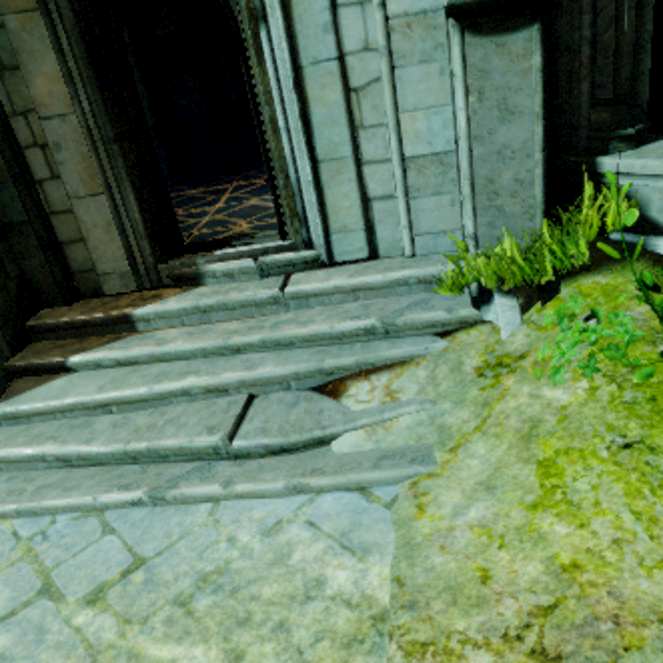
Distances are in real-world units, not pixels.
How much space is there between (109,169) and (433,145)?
109 inches

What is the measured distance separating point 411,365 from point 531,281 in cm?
109

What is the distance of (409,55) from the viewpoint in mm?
5101

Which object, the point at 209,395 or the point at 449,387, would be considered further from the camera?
the point at 209,395

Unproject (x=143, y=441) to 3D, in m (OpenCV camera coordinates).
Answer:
(-1.38, 0.83, 4.71)

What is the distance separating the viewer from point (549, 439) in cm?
371

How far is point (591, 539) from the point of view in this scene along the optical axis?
2986mm

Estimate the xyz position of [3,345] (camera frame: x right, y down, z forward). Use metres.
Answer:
(-2.85, 0.15, 5.65)

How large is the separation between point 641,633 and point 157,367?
4.08 m

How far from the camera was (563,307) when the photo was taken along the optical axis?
438 cm

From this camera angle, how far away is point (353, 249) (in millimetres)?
5830

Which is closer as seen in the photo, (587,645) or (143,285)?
(587,645)

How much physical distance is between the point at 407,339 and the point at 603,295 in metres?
1.46

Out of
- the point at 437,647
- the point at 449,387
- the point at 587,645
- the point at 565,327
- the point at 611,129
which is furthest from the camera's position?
the point at 611,129

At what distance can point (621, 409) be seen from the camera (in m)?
3.73

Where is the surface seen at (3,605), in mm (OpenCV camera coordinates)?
(-1963, 1655, 3769)

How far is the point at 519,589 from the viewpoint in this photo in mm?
2943

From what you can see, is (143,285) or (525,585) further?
(143,285)

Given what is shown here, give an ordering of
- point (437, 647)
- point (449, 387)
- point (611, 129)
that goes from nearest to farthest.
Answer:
point (437, 647), point (449, 387), point (611, 129)

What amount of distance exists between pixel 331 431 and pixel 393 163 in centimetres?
237

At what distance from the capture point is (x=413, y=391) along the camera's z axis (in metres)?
4.68

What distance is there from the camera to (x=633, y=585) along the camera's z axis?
2669 millimetres

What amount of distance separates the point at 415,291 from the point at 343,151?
1309mm
